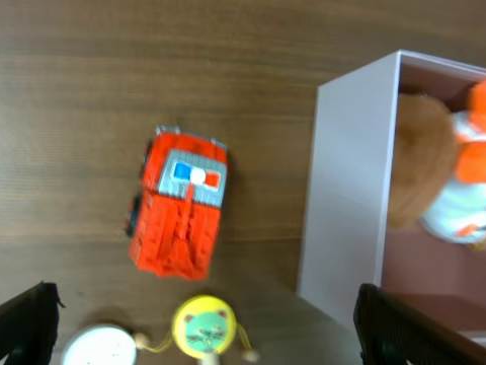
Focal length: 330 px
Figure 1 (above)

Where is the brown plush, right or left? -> right
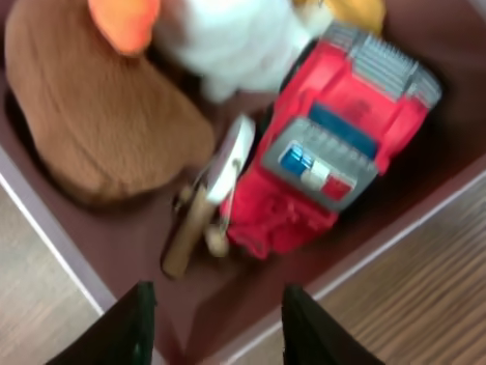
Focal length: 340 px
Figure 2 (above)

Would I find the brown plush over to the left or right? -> left
